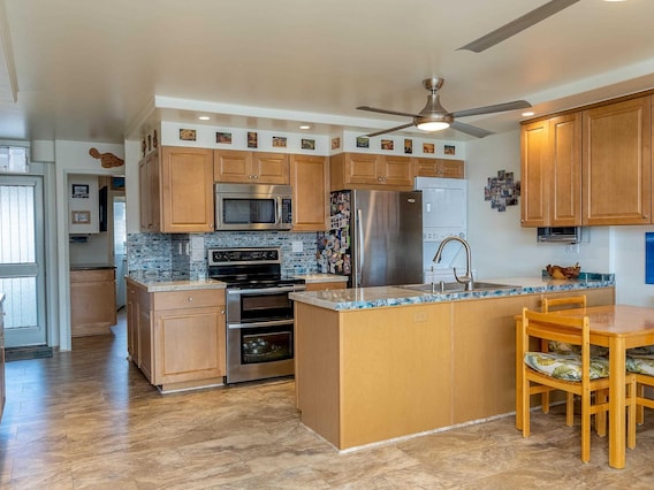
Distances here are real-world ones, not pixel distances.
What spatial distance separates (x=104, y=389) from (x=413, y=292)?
282 centimetres

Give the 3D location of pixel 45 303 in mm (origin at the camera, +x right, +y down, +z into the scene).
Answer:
(-3398, 701, 6181)

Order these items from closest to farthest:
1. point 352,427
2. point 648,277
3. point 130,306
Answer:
point 352,427, point 648,277, point 130,306

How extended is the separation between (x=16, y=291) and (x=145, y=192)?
2.25m

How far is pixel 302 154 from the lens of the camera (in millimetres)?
5183

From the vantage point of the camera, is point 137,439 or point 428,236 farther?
point 428,236

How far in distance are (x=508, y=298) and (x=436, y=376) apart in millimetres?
791

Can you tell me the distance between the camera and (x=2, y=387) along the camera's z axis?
11.8ft

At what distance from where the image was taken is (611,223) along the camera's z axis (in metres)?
3.85

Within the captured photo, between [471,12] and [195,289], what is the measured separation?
294 centimetres

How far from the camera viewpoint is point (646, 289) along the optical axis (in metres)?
4.01

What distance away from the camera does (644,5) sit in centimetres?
261

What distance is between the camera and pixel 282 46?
306 cm

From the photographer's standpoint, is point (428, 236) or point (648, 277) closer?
point (648, 277)

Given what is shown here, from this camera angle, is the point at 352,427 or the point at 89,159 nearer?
the point at 352,427

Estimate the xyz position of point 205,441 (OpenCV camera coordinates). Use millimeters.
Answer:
(-769, 1241, 3266)

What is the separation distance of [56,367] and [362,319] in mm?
3714

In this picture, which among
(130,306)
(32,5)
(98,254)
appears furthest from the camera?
(98,254)

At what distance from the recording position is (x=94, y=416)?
12.2 ft

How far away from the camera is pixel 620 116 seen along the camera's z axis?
3.77 metres

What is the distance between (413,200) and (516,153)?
1068 mm

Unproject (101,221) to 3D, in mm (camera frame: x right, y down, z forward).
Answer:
(-3455, -363, 7883)

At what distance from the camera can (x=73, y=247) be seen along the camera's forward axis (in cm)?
785
